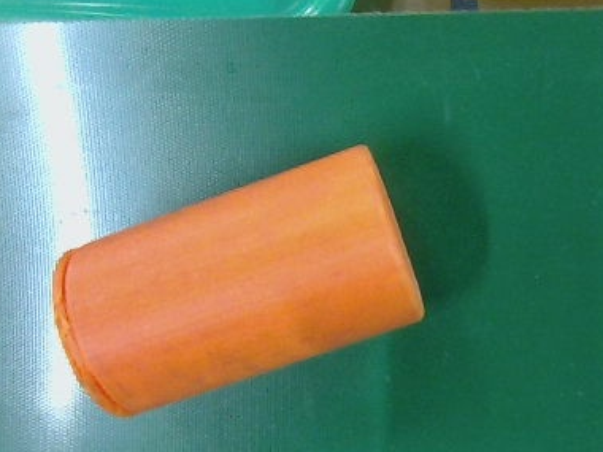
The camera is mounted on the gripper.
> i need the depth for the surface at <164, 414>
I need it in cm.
20.9
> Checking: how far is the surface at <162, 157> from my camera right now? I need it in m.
0.208
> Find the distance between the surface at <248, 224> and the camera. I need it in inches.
6.8
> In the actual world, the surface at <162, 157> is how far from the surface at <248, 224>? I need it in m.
0.048
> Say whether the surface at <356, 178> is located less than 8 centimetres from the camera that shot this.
No
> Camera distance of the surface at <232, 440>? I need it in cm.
20.6
